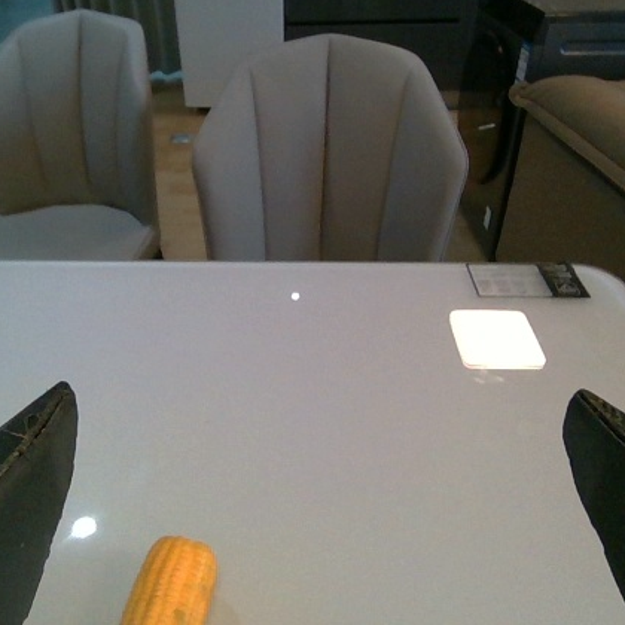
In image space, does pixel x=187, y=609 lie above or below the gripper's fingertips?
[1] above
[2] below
[2] below

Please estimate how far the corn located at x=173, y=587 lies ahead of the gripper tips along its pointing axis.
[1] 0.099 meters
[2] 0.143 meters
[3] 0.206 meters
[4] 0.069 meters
[2] 0.143 meters

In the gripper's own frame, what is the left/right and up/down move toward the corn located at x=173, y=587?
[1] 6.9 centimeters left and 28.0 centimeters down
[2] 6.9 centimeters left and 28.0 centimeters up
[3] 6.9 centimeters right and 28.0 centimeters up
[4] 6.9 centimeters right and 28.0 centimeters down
[1] 6.9 centimeters left and 28.0 centimeters down

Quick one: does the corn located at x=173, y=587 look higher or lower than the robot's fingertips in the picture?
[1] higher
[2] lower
[2] lower

